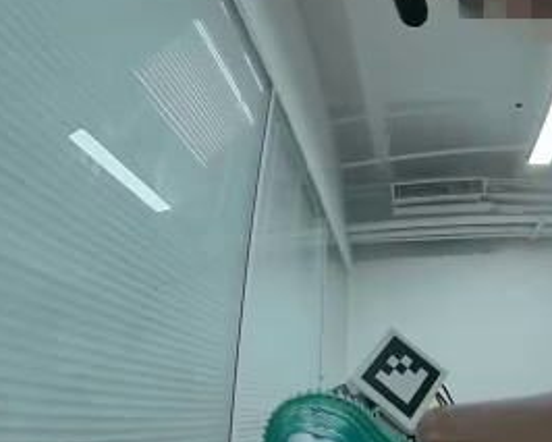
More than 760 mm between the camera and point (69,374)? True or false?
false
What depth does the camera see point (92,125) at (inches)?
21.5 in
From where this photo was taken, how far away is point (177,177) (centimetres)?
77.2 cm
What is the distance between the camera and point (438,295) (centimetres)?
289.8 cm
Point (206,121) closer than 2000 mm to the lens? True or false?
true
